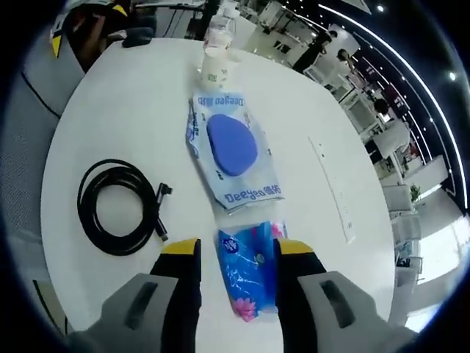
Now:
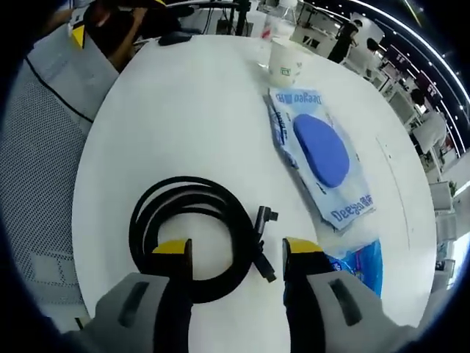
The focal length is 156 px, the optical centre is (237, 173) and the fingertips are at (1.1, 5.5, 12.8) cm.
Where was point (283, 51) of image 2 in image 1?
[210, 60]
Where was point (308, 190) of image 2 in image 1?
[204, 175]
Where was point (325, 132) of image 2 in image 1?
[238, 129]
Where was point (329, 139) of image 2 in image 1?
[240, 135]
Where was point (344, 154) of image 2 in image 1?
[252, 148]
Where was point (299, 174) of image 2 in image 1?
[199, 162]
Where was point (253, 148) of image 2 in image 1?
[168, 141]
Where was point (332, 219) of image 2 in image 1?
[223, 200]
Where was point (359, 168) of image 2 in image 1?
[269, 161]
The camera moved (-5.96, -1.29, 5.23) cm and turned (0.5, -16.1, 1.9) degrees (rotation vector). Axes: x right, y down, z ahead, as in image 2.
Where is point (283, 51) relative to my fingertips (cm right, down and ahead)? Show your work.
Same point in image 1: (210, 60)
Lens distortion: too large to triangulate
Depth ~ 17.9 cm
Right of the camera ~ 7.1 cm
Down from the camera ~ -18.9 cm
Offset = (right, down, depth) - fingertips = (7.1, -18.9, 17.9) - (1.1, 5.5, 12.8) = (6.0, -24.4, 5.1) cm
Is that point where the fingertips would close? no
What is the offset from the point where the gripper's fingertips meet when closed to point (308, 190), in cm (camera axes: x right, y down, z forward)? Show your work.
Same point in image 1: (204, 175)
Lens distortion: too large to triangulate
Depth ~ 15.3 cm
Right of the camera ~ 7.5 cm
Down from the camera ~ 1.8 cm
Offset = (right, down, depth) - fingertips = (7.5, 1.8, 15.3) - (1.1, 5.5, 12.8) = (6.4, -3.7, 2.5) cm
Is that point where the fingertips would close? no
